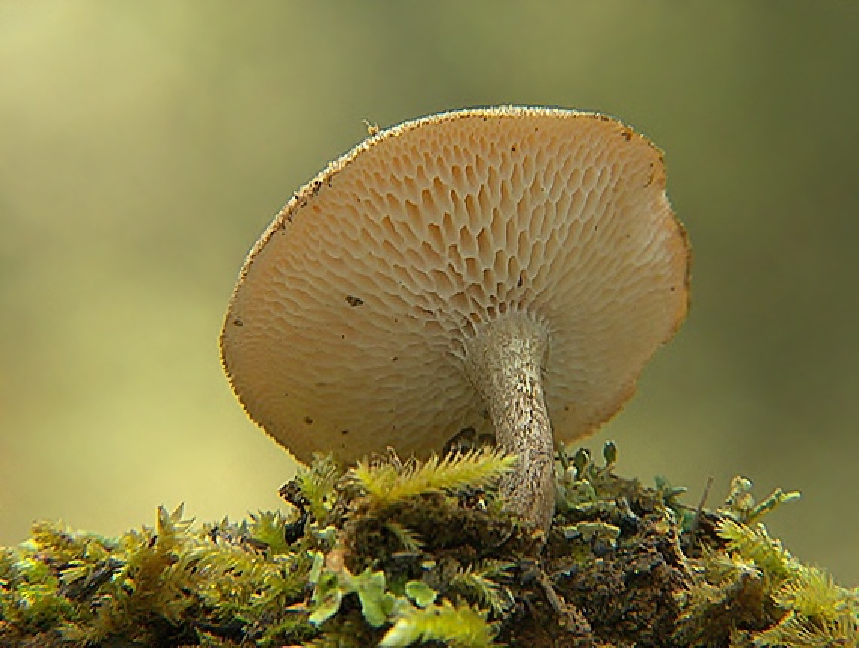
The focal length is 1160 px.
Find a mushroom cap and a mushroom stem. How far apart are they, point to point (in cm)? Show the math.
Mushroom cap: pixel (451, 275), depth ≈ 11.3 cm
Mushroom stem: pixel (517, 409), depth ≈ 11.0 cm
Offset in the image plane ≈ 1.4 cm
Depth offset = 11.3 - 11.0 = 0.3 cm
Total distance = √(offset in the image plane² + depth offset²) = √(1.4² + 0.3²) = 1.4 cm
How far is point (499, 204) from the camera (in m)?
0.110
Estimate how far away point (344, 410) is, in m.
0.124
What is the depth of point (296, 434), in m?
0.125
